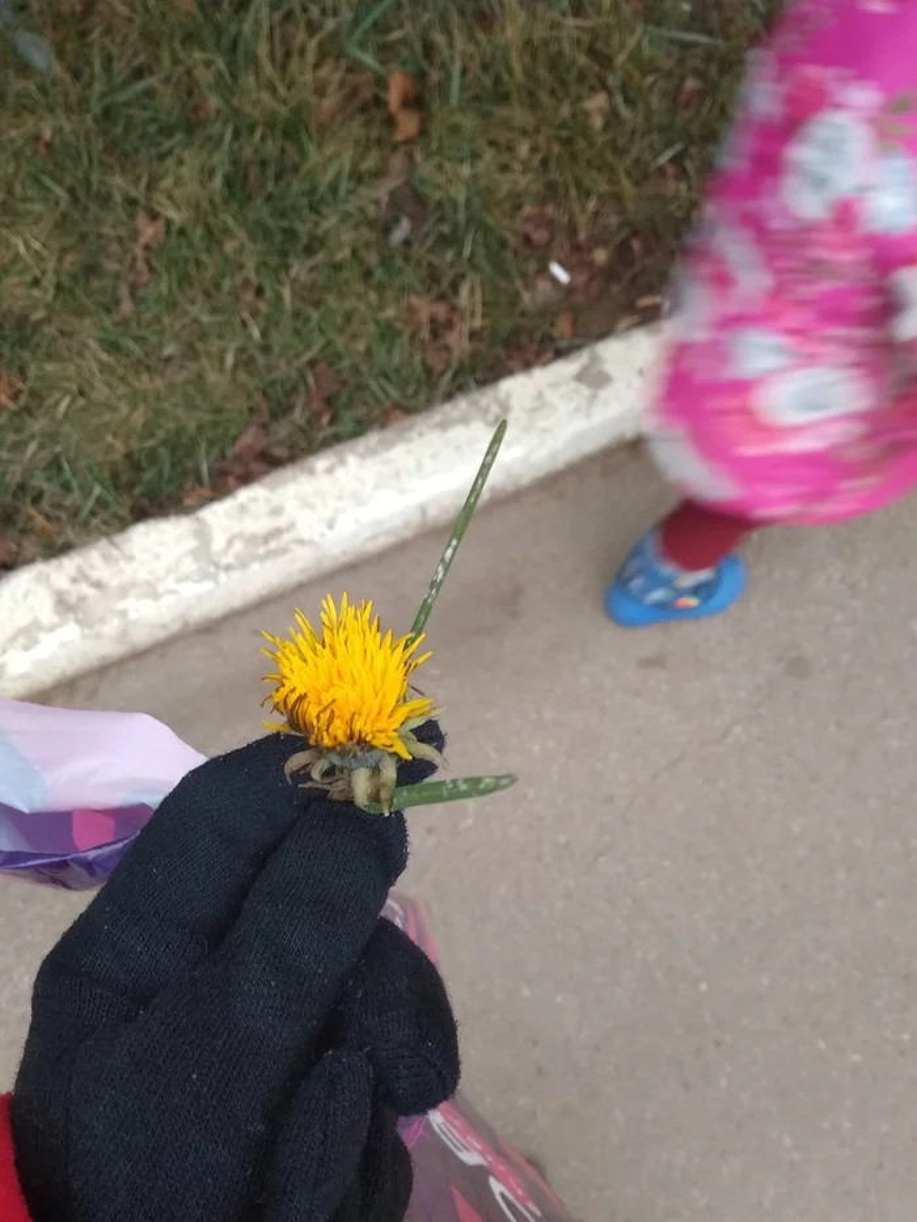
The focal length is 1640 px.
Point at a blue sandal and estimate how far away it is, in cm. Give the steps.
Pixel: (670, 588)
Edge pixels: (605, 595), (746, 583)
Size in the image = √((746 - 605)² + (595 - 583)²) = 142 px
Real size ≈ 14.7 cm
Depth = focal length × real size / size in the image = 1640 × 14.7 / 142 = 169.8 cm
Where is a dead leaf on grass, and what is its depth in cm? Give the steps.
Pixel: (404, 108)
Edge pixels: (398, 72), (408, 143)
Size in the image = √((408 - 398)² + (143 - 72)²) = 72 px
Real size ≈ 7.8 cm
Depth = focal length × real size / size in the image = 1640 × 7.8 / 72 = 177.7 cm
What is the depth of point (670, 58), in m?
1.833
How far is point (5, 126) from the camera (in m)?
1.774
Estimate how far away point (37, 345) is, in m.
1.753
